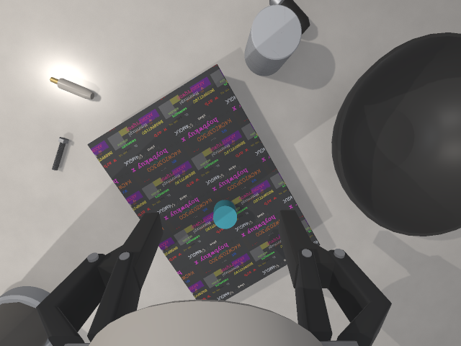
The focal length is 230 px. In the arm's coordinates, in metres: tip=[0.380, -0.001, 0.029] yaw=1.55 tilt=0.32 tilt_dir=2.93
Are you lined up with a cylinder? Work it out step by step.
Cylinder: at (225, 214)
Where the gripper would land: (219, 187)
Error right in the picture ~ 0.004 m
Error up in the picture ~ -0.023 m
Picture right, in the arm's axes = (cos(yaw), sin(yaw)) = (cos(1.55), sin(1.55)) = (0.021, 1.000)
Picture up, in the arm's axes = (-sin(yaw), cos(yaw)) = (-1.000, 0.021)
Move = error right * picture right + error up * picture up = 0.004 * (0.021, 1.000) + (-0.023) * (-1.000, 0.021) = (0.023, 0.004) m
Target = tip + move = (0.380, -0.001) + (0.023, 0.004) = (0.403, 0.003) m
Distance to move = sqrt(0.023**2 + 0.004**2) = 0.023 m
Lined up (within 0.02 m)? 0.023 >= 0.02, so no
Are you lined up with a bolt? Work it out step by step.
Bolt: at (60, 153)
Where the gripper would land: (219, 187)
Error right in the picture ~ -0.183 m
Error up in the picture ~ 0.040 m
Picture right, in the arm's axes = (cos(yaw), sin(yaw)) = (cos(1.55), sin(1.55)) = (0.021, 1.000)
Picture up, in the arm's axes = (-sin(yaw), cos(yaw)) = (-1.000, 0.021)
Move = error right * picture right + error up * picture up = -0.183 * (0.021, 1.000) + 0.040 * (-1.000, 0.021) = (-0.044, -0.182) m
Target = tip + move = (0.380, -0.001) + (-0.044, -0.182) = (0.336, -0.183) m
Distance to move = sqrt((-0.044)**2 + (-0.182)**2) = 0.187 m
Lined up (within 0.02 m)? 0.187 >= 0.02, so no
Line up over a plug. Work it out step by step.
Plug: at (73, 88)
Where the gripper would land: (219, 187)
Error right in the picture ~ -0.156 m
Error up in the picture ~ 0.111 m
Picture right, in the arm's axes = (cos(yaw), sin(yaw)) = (cos(1.55), sin(1.55)) = (0.021, 1.000)
Picture up, in the arm's axes = (-sin(yaw), cos(yaw)) = (-1.000, 0.021)
Move = error right * picture right + error up * picture up = -0.156 * (0.021, 1.000) + 0.111 * (-1.000, 0.021) = (-0.114, -0.154) m
Target = tip + move = (0.380, -0.001) + (-0.114, -0.154) = (0.266, -0.155) m
Distance to move = sqrt((-0.114)**2 + (-0.154)**2) = 0.192 m
Lined up before the move (within 0.02 m)? 0.192 >= 0.02, so no
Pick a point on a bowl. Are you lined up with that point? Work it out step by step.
Bowl: at (405, 138)
Where the gripper would land: (219, 187)
Error right in the picture ~ 0.232 m
Error up in the picture ~ 0.048 m
Picture right, in the arm's axes = (cos(yaw), sin(yaw)) = (cos(1.55), sin(1.55)) = (0.021, 1.000)
Picture up, in the arm's axes = (-sin(yaw), cos(yaw)) = (-1.000, 0.021)
Move = error right * picture right + error up * picture up = 0.232 * (0.021, 1.000) + 0.048 * (-1.000, 0.021) = (-0.043, 0.233) m
Target = tip + move = (0.380, -0.001) + (-0.043, 0.233) = (0.337, 0.232) m
Distance to move = sqrt((-0.043)**2 + 0.233**2) = 0.237 m
Lined up (within 0.02 m)? 0.237 >= 0.02, so no
